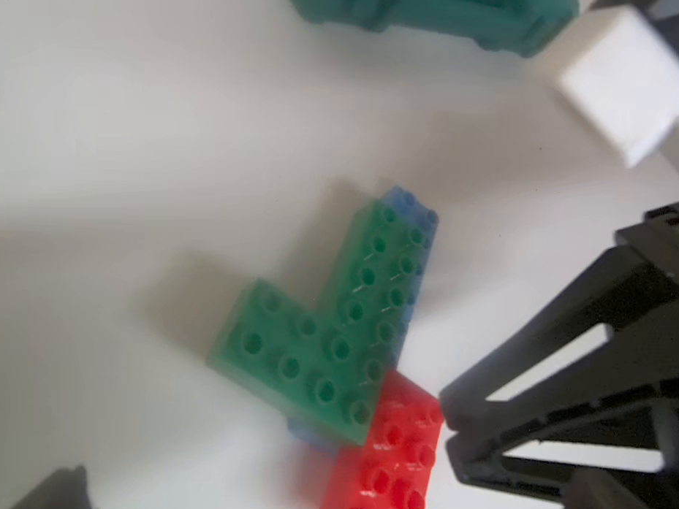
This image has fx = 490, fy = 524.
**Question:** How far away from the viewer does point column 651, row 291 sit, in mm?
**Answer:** 156 mm

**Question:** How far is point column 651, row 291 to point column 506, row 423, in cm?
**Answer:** 6.0 cm

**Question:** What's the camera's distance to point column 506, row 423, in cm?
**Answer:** 15.1 cm

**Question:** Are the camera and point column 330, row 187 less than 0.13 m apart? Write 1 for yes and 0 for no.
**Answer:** 0

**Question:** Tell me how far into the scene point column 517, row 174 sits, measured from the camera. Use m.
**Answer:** 0.349 m

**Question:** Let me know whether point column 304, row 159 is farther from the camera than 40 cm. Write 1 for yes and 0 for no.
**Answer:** 0

